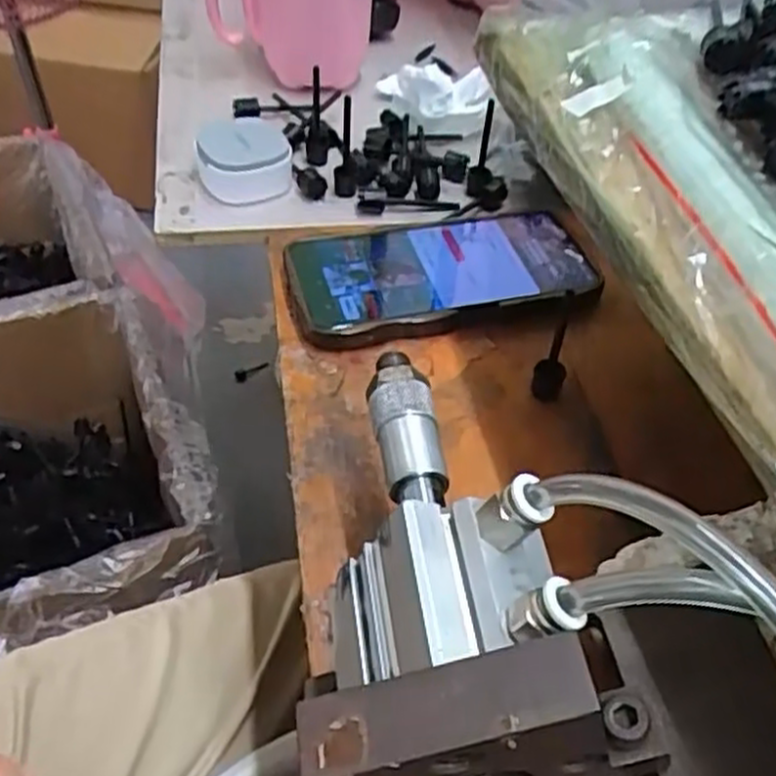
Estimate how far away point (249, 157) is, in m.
0.47
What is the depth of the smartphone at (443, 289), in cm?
43.0
